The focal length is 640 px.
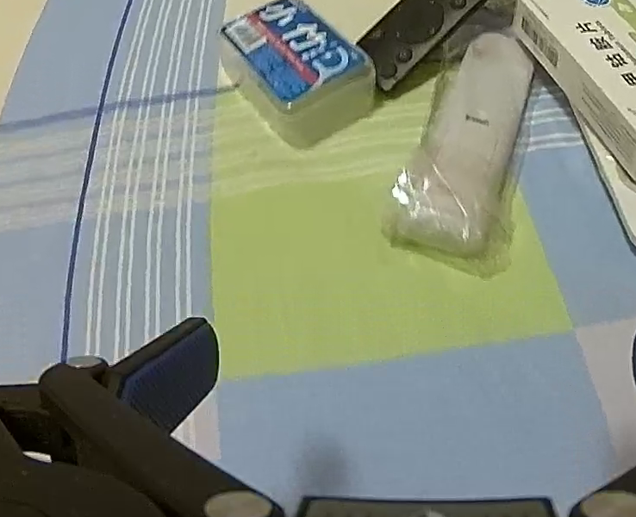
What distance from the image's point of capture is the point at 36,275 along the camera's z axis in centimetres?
29.8

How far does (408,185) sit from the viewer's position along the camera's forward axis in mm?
275

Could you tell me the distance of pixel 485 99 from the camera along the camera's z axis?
30.0cm

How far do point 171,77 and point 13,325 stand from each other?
0.168 metres

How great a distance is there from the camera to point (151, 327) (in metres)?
0.275

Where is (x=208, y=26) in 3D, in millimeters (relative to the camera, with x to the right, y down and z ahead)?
(-72, -142, 381)

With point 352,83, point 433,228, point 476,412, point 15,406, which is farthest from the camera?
point 352,83

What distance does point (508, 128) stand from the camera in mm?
292

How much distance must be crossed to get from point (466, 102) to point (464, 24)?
0.075 m

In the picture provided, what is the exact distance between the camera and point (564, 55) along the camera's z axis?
279 mm

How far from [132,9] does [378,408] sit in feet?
1.025

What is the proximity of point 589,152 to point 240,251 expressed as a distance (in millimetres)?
173

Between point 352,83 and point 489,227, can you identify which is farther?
point 352,83

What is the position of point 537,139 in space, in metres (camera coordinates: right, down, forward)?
(0.108, -0.058, 0.300)

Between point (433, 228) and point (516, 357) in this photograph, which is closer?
point (516, 357)

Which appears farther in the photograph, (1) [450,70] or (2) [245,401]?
(1) [450,70]

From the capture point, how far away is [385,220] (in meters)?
0.284

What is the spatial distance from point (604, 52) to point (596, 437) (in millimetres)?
177

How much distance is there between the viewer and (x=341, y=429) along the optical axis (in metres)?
0.240

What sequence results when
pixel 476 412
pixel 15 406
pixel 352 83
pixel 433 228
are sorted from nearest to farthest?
1. pixel 15 406
2. pixel 476 412
3. pixel 433 228
4. pixel 352 83

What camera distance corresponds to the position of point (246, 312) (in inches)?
10.76

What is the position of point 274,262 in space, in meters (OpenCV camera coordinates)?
(-0.019, 0.002, 0.284)

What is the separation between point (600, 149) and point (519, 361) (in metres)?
0.109
